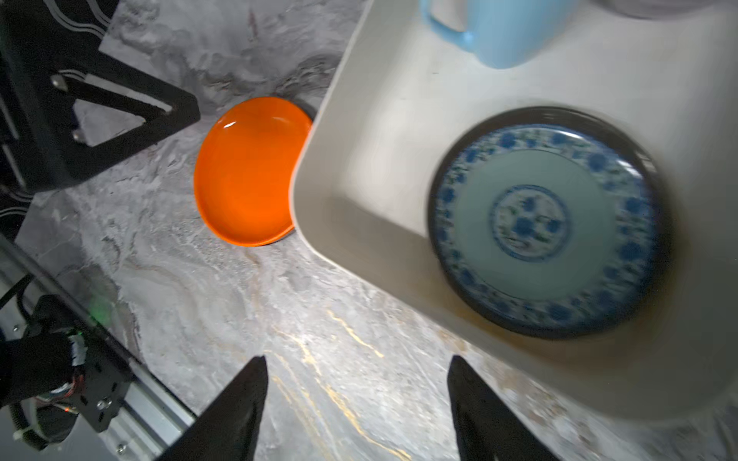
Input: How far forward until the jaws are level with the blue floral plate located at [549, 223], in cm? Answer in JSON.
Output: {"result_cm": 11.0}
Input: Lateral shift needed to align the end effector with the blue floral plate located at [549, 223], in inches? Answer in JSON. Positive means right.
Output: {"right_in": 5.8}
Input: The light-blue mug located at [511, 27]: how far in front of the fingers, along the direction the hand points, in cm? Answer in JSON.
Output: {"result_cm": 16.3}
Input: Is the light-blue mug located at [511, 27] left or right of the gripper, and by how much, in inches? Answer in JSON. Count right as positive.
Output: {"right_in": 4.5}
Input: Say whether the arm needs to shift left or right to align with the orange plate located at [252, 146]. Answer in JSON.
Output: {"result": "left"}
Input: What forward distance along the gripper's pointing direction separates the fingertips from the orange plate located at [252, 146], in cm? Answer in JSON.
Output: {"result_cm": 24.3}
